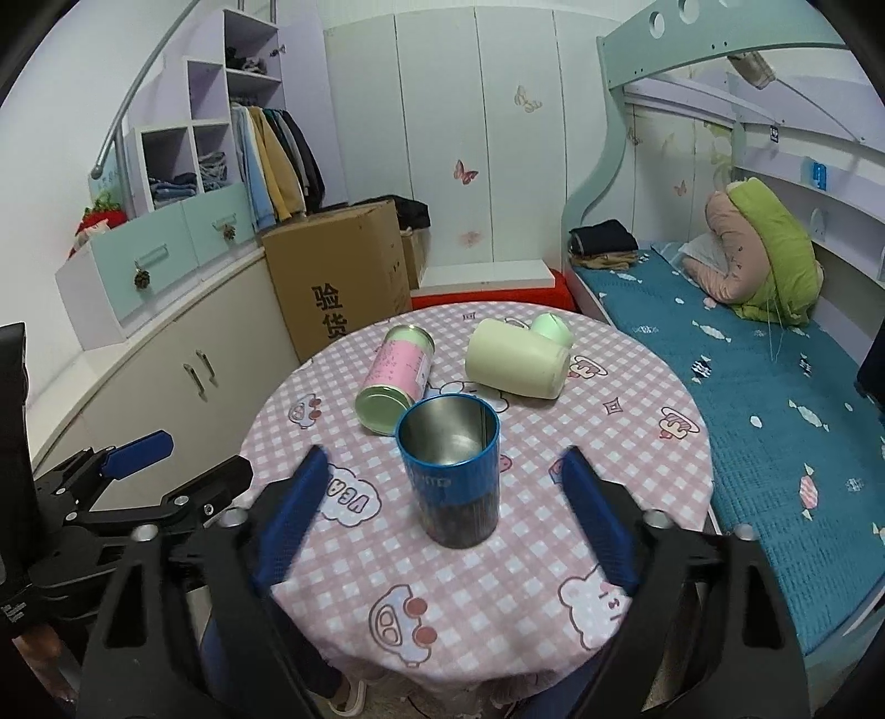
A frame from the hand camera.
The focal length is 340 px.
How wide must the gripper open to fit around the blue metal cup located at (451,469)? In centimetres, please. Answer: About 5.8cm.
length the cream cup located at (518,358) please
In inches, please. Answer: About 4.4in.
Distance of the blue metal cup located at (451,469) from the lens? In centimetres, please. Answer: About 18.7cm.
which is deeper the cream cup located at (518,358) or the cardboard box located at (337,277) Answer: The cardboard box.
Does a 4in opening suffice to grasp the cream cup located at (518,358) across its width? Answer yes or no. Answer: Yes.
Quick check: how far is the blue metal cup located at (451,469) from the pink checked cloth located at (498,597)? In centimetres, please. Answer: About 11.7cm.
